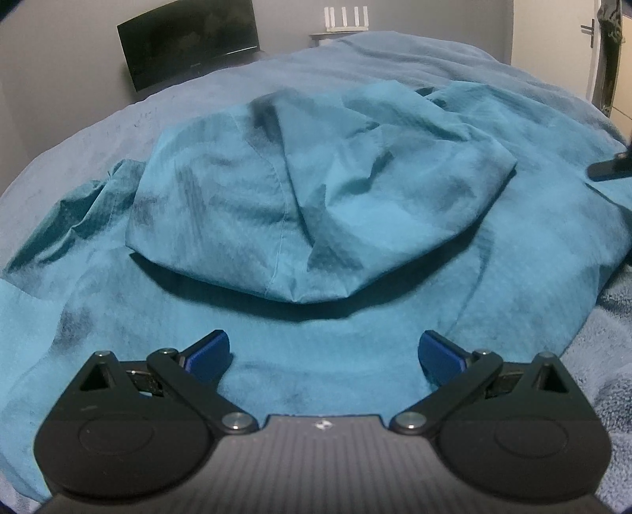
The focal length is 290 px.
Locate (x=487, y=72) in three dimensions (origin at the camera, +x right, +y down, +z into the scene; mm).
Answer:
(374, -440, 483)

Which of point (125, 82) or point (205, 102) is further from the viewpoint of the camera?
point (125, 82)

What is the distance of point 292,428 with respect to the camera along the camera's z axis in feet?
0.20

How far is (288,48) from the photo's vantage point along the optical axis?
4.769ft

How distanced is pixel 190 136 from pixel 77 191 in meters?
0.13

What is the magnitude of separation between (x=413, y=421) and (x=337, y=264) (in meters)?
0.12

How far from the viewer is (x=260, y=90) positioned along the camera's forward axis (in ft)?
1.71

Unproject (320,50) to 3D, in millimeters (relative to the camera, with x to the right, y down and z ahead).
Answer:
(-4, -718, 790)

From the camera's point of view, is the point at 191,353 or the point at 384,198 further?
the point at 384,198

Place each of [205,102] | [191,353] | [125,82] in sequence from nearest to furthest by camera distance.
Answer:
[191,353] < [205,102] < [125,82]

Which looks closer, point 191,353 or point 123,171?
point 191,353

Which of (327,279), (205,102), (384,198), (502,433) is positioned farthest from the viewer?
(205,102)

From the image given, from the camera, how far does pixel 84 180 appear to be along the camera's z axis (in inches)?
14.96

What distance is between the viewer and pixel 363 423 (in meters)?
0.06

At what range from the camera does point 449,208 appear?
7.29 inches

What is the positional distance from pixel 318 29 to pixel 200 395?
2017mm

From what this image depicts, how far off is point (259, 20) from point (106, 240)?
179.6 centimetres

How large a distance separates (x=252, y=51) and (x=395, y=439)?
72.22 inches

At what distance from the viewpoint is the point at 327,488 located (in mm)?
44

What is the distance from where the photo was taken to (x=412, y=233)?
17.4cm

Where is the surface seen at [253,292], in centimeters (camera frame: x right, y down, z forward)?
(-4.1, 1.5, 17.1)

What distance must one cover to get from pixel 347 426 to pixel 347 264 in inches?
4.58

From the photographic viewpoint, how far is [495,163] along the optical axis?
0.20m
